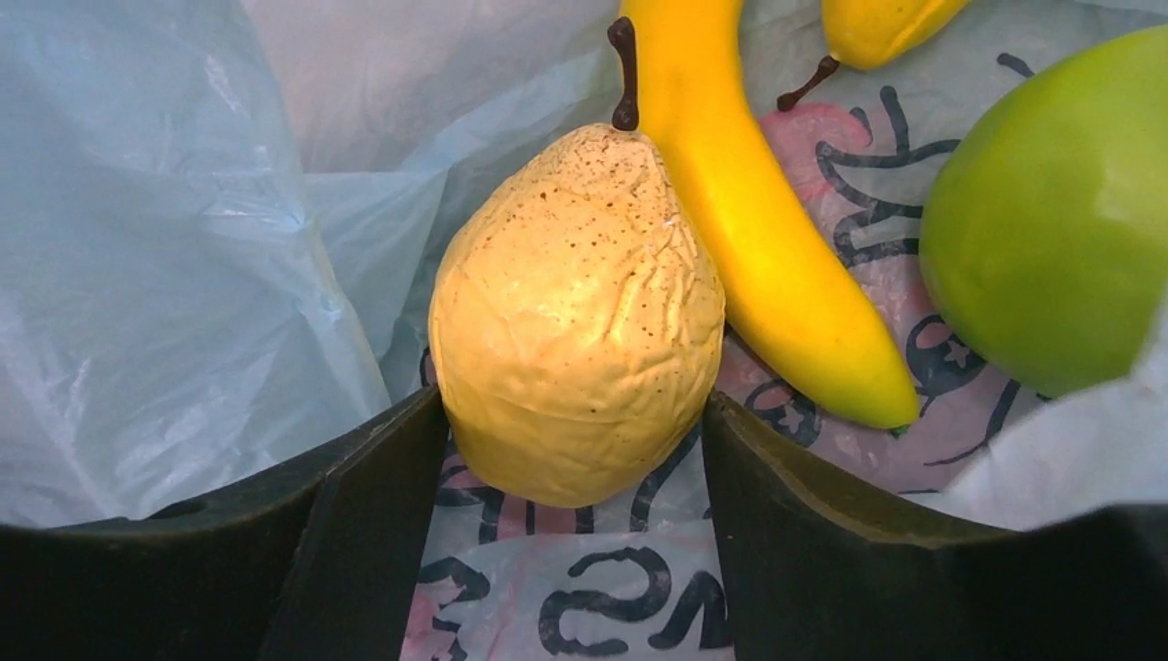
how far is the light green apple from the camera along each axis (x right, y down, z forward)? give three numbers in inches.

(3.6, -0.9, 4.6)

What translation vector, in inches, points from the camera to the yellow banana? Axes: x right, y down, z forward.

(1.6, -0.9, 5.9)

